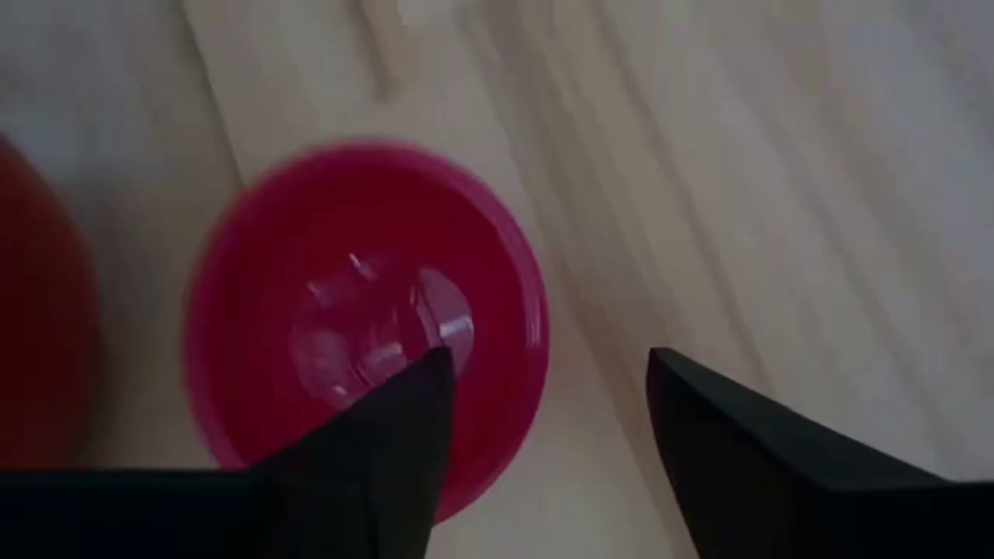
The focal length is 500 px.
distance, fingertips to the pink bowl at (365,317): 10.0cm
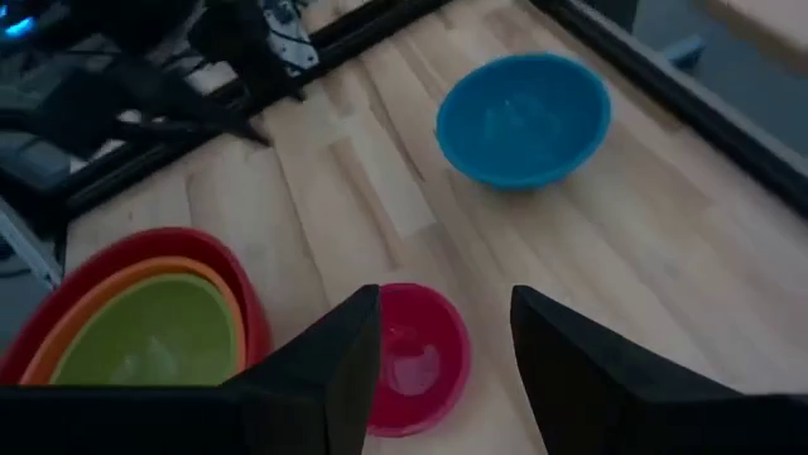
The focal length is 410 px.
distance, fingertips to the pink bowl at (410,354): 26.7cm
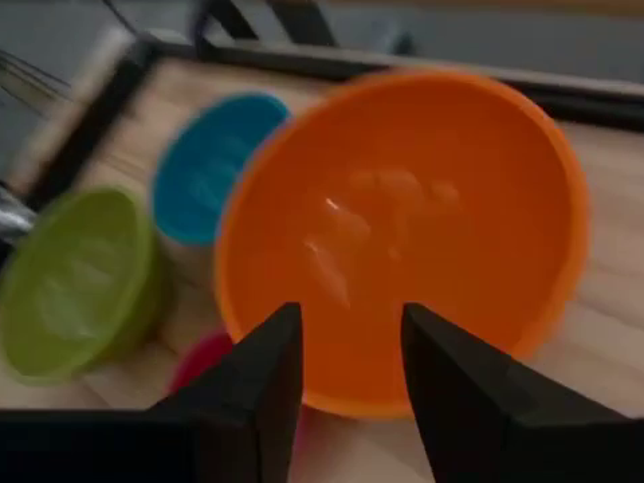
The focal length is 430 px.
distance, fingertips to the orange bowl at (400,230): 21.5cm
